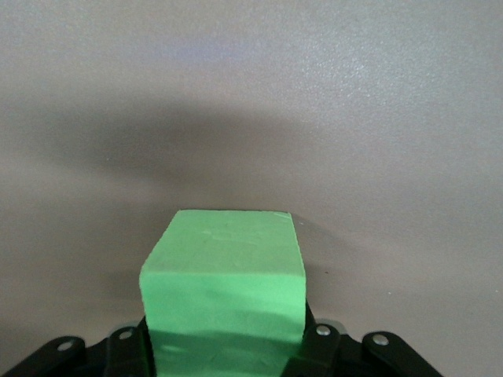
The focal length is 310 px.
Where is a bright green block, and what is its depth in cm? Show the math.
Pixel: (222, 276)
Edges: (141, 293), (305, 293)
Size in pixels = 305 − 141 = 164 px
True size ≈ 5.8 cm
Depth = focal length × true size ÷ size in pixels = 310 × 5.8 ÷ 164 = 11.0 cm
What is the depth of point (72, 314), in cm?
18.4
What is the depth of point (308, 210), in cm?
15.8
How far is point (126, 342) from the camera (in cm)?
10.7
